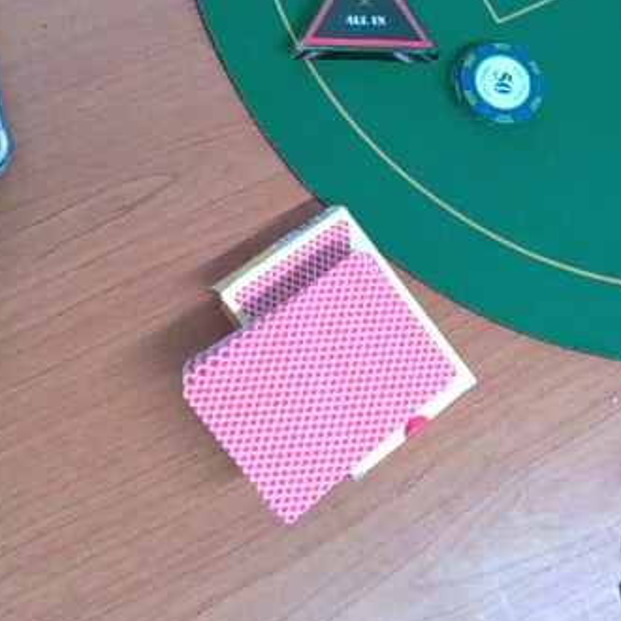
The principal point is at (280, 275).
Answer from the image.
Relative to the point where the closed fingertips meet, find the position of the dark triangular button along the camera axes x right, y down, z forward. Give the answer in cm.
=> (3.8, -15.2, 24.2)
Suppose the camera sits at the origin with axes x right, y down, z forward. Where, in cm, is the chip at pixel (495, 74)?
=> (9.9, -9.3, 33.9)
